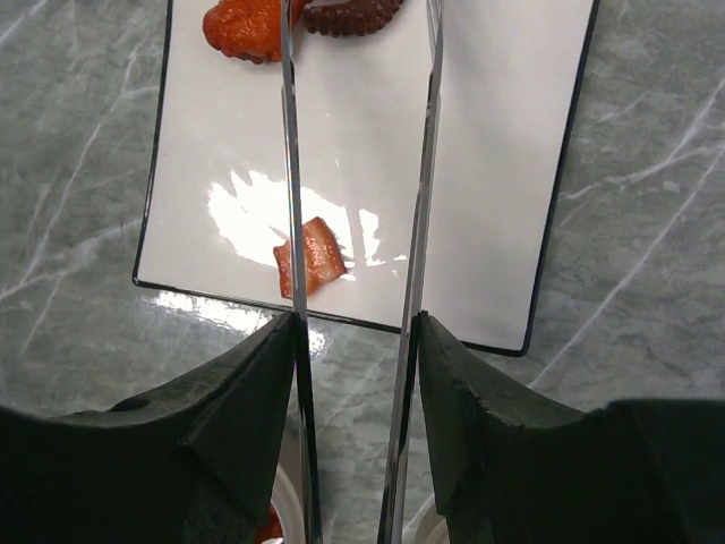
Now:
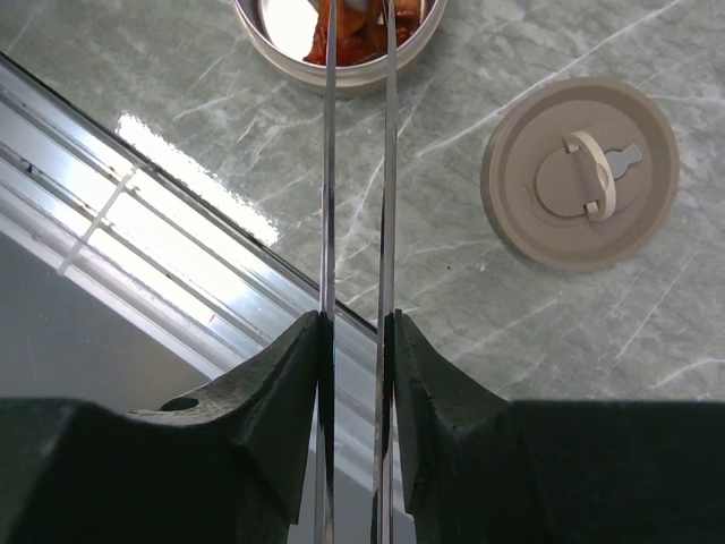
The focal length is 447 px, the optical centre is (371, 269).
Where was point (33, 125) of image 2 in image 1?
out of view
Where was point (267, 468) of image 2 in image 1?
on the gripper
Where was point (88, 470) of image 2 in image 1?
on the gripper
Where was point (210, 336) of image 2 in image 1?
out of view
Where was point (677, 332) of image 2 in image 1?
out of view
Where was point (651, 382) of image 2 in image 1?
out of view
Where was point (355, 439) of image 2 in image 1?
out of view
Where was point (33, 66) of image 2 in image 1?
out of view
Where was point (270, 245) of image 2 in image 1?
out of view
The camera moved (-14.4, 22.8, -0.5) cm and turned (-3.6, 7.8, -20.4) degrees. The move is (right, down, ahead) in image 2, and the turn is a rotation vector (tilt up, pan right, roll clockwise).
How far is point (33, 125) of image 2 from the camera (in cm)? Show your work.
Match in image 1: out of view, so can't triangulate
Depth by eye: about 27.8 cm
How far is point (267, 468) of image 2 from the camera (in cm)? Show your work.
Match in image 1: it moves with the camera, so can't triangulate
Depth by eye: about 7.9 cm
